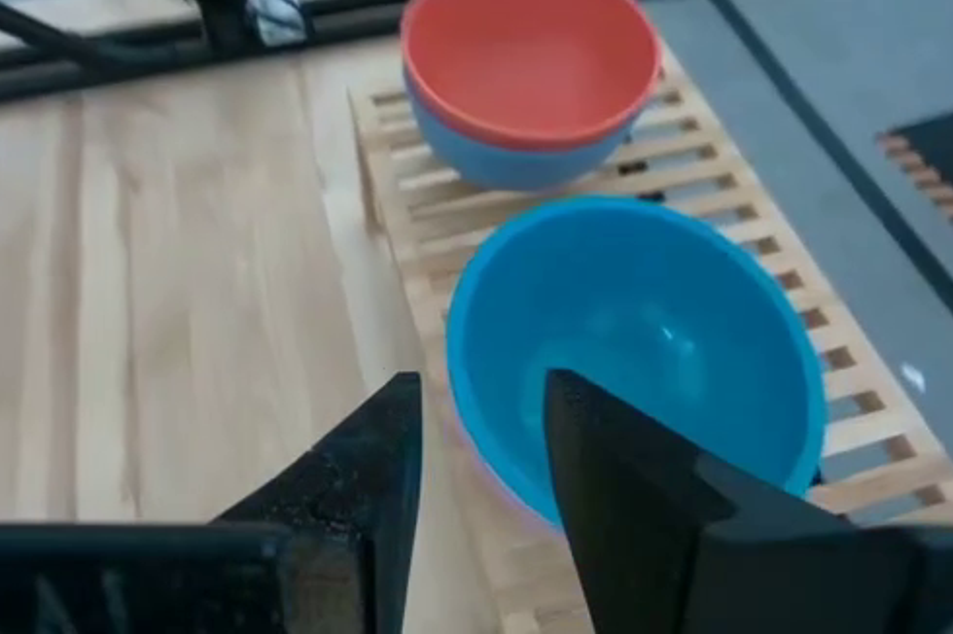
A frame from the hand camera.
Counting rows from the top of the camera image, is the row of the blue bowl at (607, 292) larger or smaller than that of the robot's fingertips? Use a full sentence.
The row number is smaller for the blue bowl at (607, 292).
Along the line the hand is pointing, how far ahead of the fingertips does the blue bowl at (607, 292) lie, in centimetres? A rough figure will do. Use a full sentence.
The along-axis distance from the fingertips to the blue bowl at (607, 292) works out to 19 centimetres.
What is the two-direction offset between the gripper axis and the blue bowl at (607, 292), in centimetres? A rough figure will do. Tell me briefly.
Move the gripper 8 centimetres right and 5 centimetres down.
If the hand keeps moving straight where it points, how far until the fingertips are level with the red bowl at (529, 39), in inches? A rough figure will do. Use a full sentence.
Along the gripper's pointing direction, the red bowl at (529, 39) lies ahead of the fingertips by 14 inches.
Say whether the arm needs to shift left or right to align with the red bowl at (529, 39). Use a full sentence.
Measured against the claw, the red bowl at (529, 39) lies right.
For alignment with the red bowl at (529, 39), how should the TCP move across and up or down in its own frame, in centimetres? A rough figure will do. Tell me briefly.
Go 6 centimetres right and 6 centimetres up.
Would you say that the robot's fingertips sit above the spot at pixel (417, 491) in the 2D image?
Yes.
